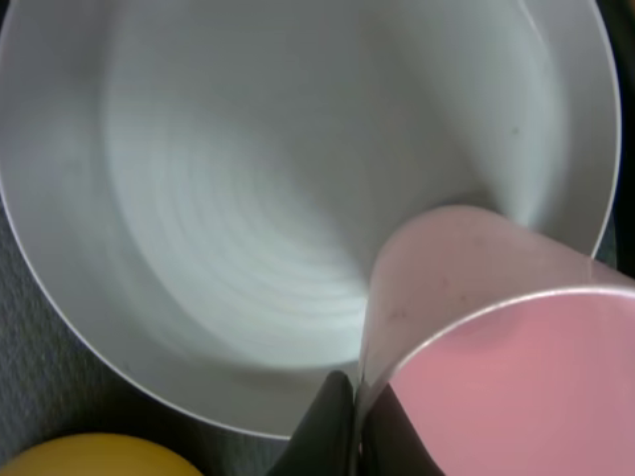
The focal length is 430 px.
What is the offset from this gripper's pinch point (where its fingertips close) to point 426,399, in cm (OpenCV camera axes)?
(2.5, 1.4, 3.2)

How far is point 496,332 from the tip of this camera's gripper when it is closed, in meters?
0.07

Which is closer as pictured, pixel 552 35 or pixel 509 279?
pixel 509 279

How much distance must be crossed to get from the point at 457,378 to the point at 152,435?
0.13 metres

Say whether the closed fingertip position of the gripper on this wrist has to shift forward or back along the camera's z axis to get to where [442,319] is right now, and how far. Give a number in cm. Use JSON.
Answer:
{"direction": "back", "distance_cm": 2.0}

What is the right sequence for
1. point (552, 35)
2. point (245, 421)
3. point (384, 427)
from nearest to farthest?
1. point (384, 427)
2. point (552, 35)
3. point (245, 421)

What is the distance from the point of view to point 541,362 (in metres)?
0.12

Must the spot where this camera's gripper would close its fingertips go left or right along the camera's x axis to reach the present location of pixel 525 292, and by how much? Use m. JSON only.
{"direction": "right", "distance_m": 0.027}

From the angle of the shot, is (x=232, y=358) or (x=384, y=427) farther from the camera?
(x=232, y=358)

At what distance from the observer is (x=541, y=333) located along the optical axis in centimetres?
12.6

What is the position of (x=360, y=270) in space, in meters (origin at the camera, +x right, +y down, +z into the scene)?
(0.016, 0.012, 0.160)

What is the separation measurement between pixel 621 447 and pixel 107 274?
16.1cm

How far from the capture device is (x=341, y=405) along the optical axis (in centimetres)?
7.6

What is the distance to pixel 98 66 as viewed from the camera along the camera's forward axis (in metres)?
0.14

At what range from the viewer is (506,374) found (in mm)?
130

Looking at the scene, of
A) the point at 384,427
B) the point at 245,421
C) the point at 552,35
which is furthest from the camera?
the point at 245,421

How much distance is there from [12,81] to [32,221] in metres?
0.04

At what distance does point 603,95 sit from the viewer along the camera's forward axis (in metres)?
0.12

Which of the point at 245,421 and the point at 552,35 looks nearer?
the point at 552,35

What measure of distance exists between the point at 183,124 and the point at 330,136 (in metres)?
0.05

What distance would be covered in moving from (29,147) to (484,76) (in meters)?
0.14

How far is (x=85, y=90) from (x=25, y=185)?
33mm

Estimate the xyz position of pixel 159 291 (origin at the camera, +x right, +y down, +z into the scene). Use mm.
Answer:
(-56, 19, 160)

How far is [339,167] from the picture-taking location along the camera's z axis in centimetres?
14.9

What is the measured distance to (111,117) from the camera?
0.14 m

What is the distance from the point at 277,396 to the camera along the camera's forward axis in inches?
6.60

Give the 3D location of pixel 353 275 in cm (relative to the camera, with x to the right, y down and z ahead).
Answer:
(1.4, 1.4, 16.1)
